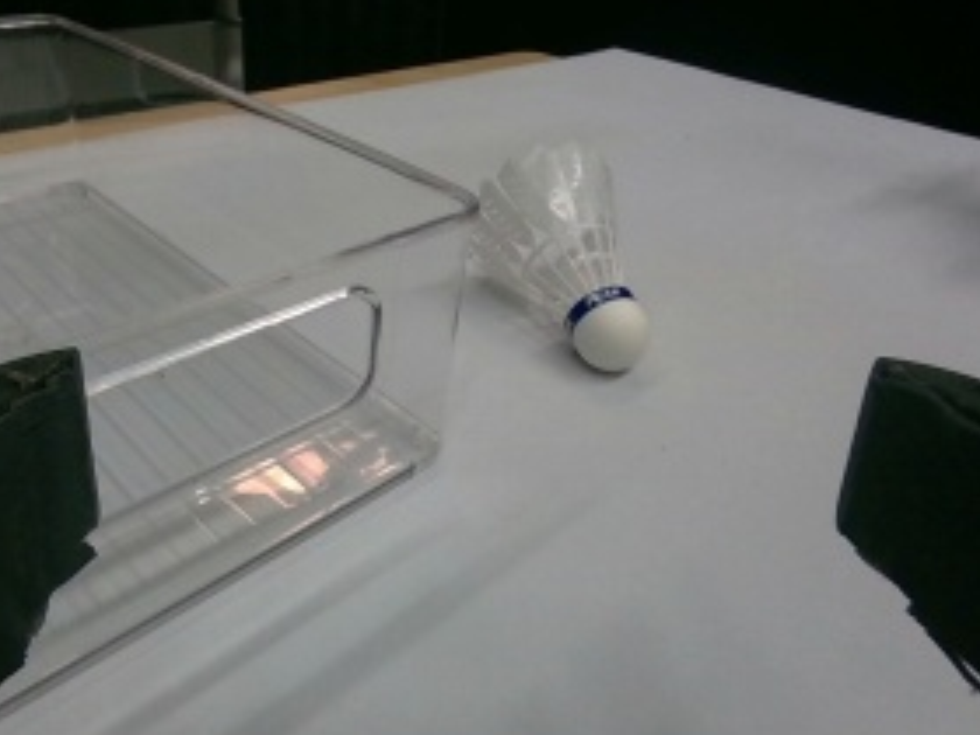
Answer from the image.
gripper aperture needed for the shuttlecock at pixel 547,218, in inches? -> 1.8 in
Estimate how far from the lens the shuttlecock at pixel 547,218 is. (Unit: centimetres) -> 27.4 cm
